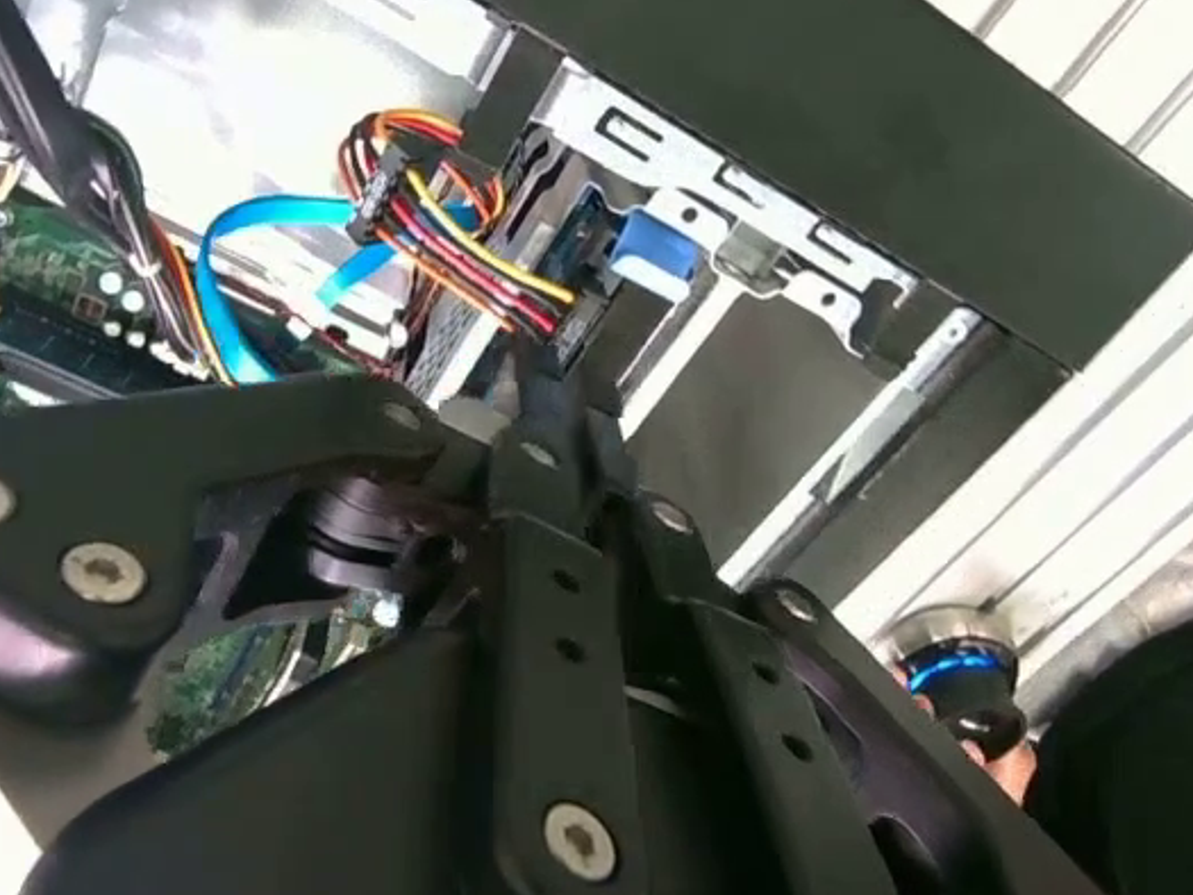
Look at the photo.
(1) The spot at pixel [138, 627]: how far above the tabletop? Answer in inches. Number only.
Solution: 11.3
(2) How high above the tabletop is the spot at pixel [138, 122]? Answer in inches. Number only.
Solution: 0.0
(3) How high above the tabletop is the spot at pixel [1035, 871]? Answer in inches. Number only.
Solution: 11.2
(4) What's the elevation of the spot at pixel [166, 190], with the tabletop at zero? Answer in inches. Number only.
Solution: 0.0
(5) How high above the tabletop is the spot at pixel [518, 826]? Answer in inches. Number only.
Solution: 11.7
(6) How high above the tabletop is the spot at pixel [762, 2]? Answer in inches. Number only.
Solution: 7.0
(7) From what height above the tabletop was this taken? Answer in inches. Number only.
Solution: 13.3
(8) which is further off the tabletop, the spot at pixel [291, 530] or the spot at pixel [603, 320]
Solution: spot at pixel [291, 530]
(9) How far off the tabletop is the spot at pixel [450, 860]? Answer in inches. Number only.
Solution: 11.7
